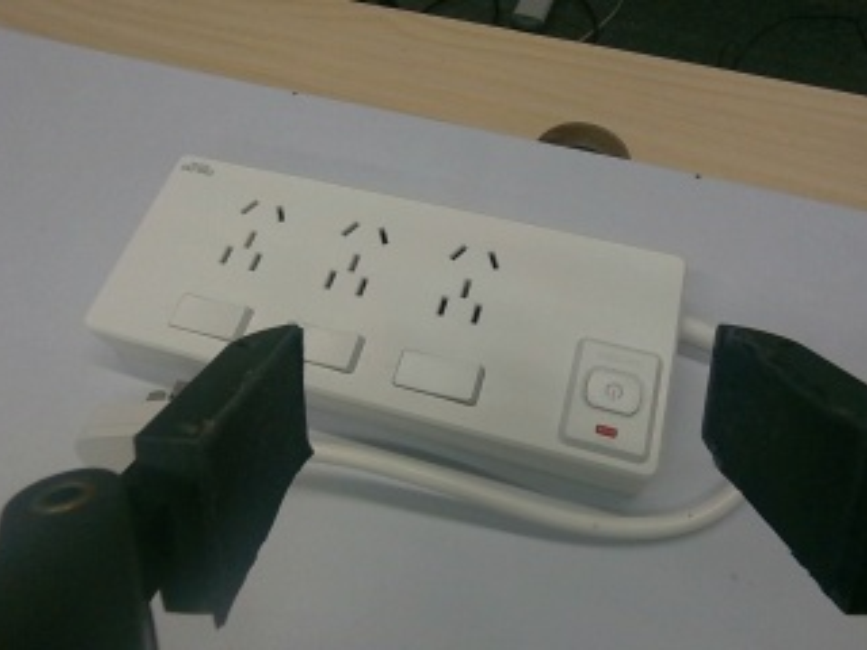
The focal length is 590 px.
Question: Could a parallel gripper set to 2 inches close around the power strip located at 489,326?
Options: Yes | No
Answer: No

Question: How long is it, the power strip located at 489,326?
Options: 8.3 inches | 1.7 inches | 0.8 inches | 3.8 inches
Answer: 8.3 inches

